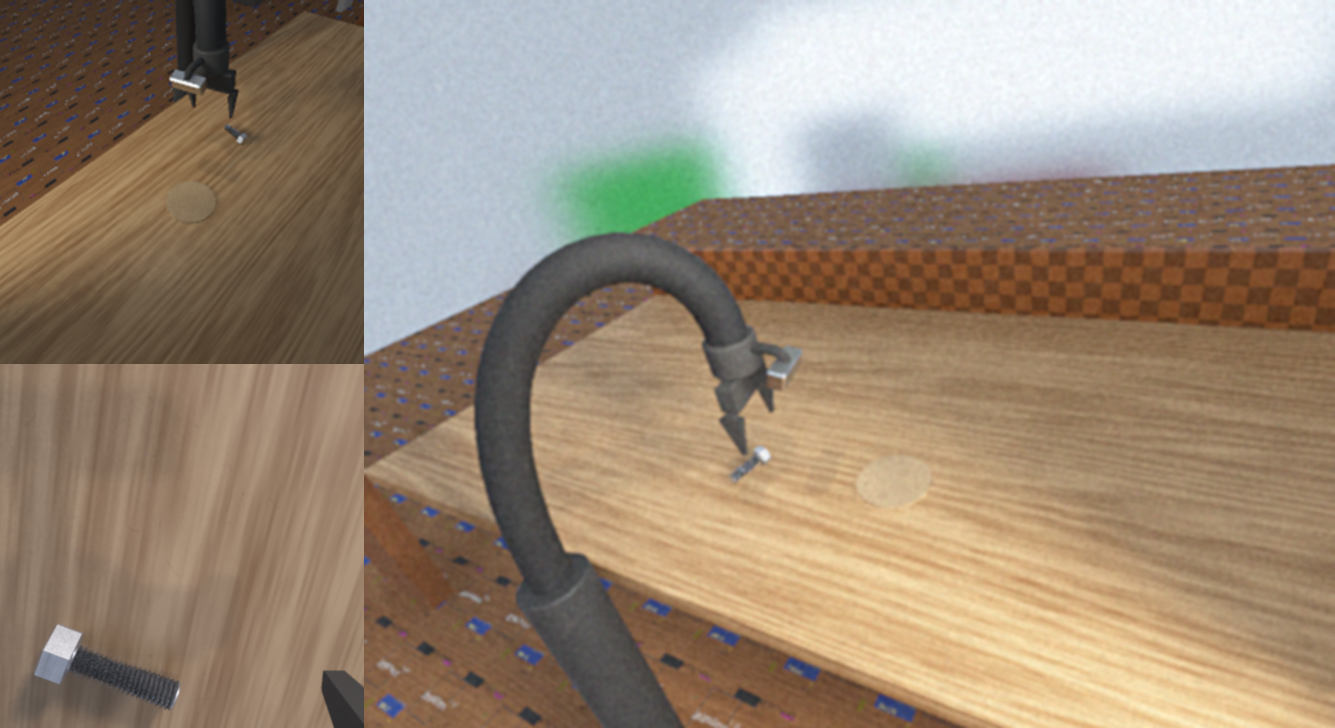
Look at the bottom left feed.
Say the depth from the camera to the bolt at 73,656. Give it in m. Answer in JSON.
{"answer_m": 0.215}

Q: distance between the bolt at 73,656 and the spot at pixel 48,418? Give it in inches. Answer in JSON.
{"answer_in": 4.4}

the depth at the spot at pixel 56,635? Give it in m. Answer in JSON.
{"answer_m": 0.213}

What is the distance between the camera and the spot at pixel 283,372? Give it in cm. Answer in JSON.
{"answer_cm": 18.6}

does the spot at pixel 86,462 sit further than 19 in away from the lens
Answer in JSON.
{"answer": false}

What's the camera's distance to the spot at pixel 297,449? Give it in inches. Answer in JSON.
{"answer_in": 7.7}

